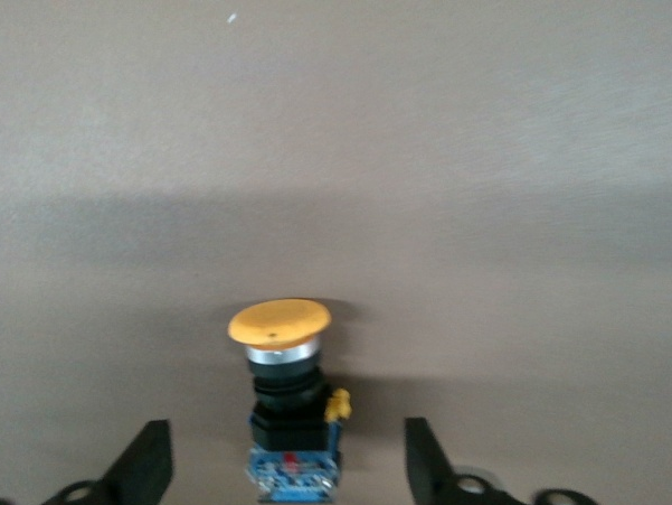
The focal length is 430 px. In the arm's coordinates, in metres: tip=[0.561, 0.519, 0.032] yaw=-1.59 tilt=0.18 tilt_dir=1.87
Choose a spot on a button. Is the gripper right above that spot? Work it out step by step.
Button: at (281, 404)
Where the gripper would land: (289, 424)
Error right in the picture ~ -0.003 m
Error up in the picture ~ 0.007 m
Picture right, in the arm's axes = (cos(yaw), sin(yaw)) = (cos(-1.59), sin(-1.59)) = (-0.019, -1.000)
Picture up, in the arm's axes = (-sin(yaw), cos(yaw)) = (1.000, -0.019)
Move = error right * picture right + error up * picture up = -0.003 * (-0.019, -1.000) + 0.007 * (1.000, -0.019) = (0.007, 0.003) m
Goal = tip + move = (0.561, 0.519) + (0.007, 0.003) = (0.568, 0.522) m
Distance to move = sqrt(0.007**2 + 0.003**2) = 0.008 m
Lined up (within 0.02 m)? 0.008 < 0.02, so yes
